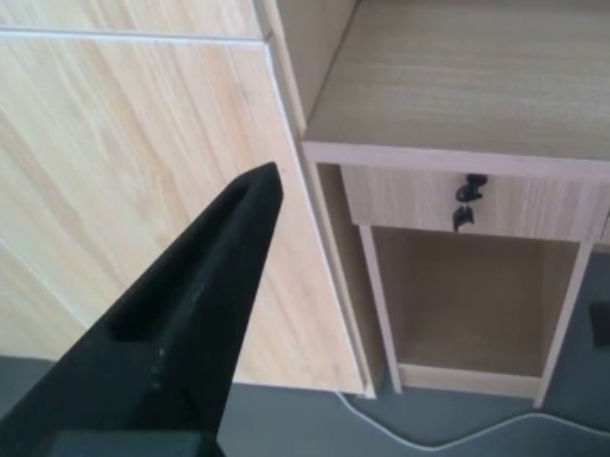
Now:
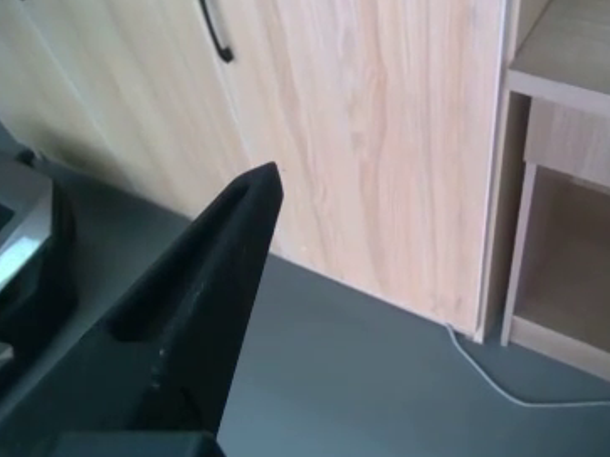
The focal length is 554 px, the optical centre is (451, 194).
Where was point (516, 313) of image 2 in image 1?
[400, 361]
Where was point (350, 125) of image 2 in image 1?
[149, 228]
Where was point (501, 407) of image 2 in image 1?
out of view
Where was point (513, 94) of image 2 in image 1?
[319, 165]
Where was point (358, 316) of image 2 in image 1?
[236, 409]
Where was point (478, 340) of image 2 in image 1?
[370, 396]
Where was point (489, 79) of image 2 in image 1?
[285, 154]
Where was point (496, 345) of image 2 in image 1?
[391, 394]
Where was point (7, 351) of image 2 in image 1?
out of view
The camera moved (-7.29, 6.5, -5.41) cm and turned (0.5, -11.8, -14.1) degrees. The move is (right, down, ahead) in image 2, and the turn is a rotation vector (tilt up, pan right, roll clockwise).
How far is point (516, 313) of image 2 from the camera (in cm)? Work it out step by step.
Same point in image 1: (400, 361)
Lens distortion: small
With the camera's turn undone = (400, 361) rotated by (-0.5, 11.8, 14.1) degrees = (474, 362)
Disparity in y = 362 - 313 = 49 px
Pixels from centre = 362 - 194 = 168 px
Depth = (focal length · move down - pixels from centre · move ahead) / disparity = (554 · 6.5 - 168 · (-5.41)) / 49 = (3601 - (-908.88)) / 49 = 4509.88 / 49 = 92.0 cm
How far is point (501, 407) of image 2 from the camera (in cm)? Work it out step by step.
Same point in image 1: out of view, so can't triangulate
Estimated depth ≈ 93.5 cm
